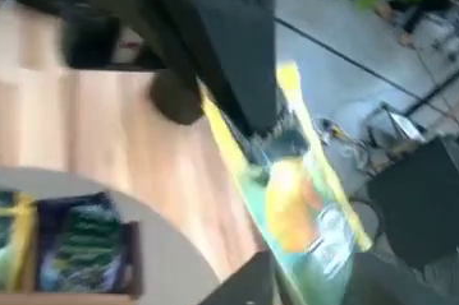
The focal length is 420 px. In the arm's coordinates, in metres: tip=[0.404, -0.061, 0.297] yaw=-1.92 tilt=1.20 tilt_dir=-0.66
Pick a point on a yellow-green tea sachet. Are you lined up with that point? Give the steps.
Yellow-green tea sachet: pixel (302, 216)
Going straight down, the gripper lands at: (298, 282)
Gap right in the picture ≈ -0.003 m
Gap up in the picture ≈ 0.019 m
Picture right, in the arm's axes = (cos(yaw), sin(yaw)) = (cos(-1.92), sin(-1.92)) = (-0.342, -0.940)
Picture up, in the arm's axes = (-sin(yaw), cos(yaw)) = (0.940, -0.342)
Move = gap right · picture right + gap up · picture up = -0.003 · (-0.342, -0.940) + 0.019 · (0.940, -0.342) = (0.019, -0.004) m
New position = tip + move = (0.404, -0.061) + (0.019, -0.004) = (0.423, -0.065) m
Distance to move = √(0.019² + (-0.004)²) = 0.019 m
Lined up (within 0.02 m)? 0.019 < 0.02, so yes
